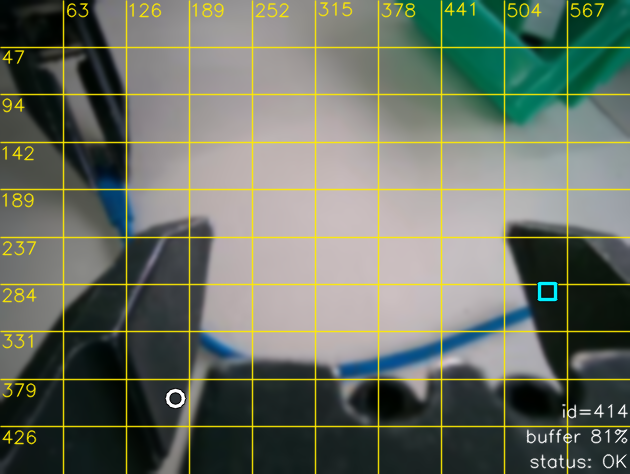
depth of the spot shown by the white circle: 3.0 inches
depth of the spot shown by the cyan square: 3.4 inches
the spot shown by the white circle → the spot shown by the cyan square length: 2.6 inches
